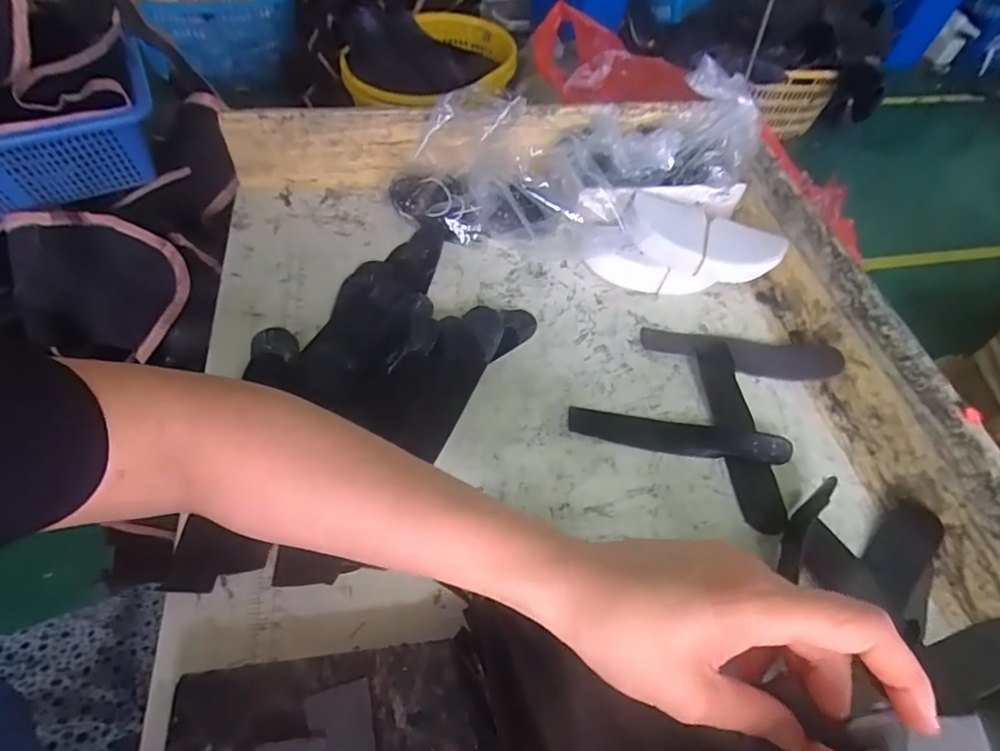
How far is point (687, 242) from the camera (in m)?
0.53
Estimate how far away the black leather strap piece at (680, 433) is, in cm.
44.6
